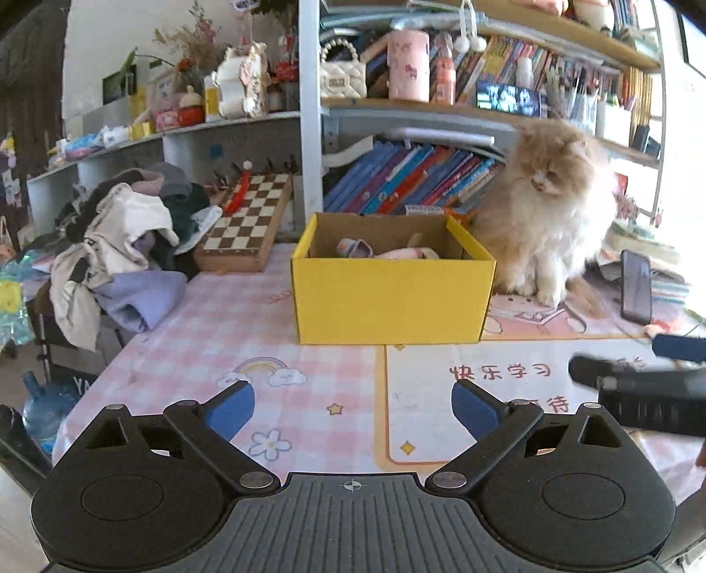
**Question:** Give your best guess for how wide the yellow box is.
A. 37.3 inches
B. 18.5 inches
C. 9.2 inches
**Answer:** C. 9.2 inches

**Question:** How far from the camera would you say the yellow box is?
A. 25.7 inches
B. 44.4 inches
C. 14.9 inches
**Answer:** C. 14.9 inches

